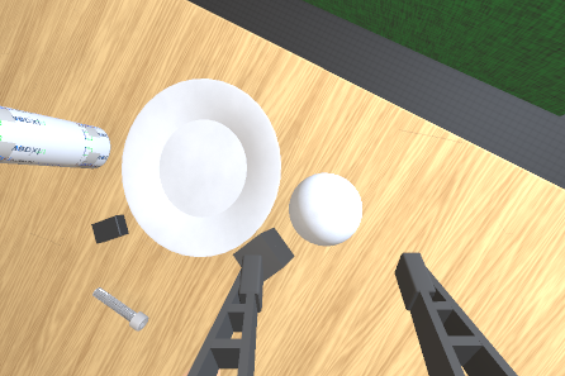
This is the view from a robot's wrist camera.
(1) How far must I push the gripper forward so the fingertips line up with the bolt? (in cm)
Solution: 9.6 cm
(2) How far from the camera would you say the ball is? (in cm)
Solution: 24.8 cm
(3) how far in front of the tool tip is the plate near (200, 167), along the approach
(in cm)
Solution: 19.2 cm
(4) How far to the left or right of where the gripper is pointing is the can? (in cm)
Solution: left 26.2 cm
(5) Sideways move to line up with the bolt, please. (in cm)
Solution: left 21.3 cm
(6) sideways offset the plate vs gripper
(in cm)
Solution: left 11.5 cm
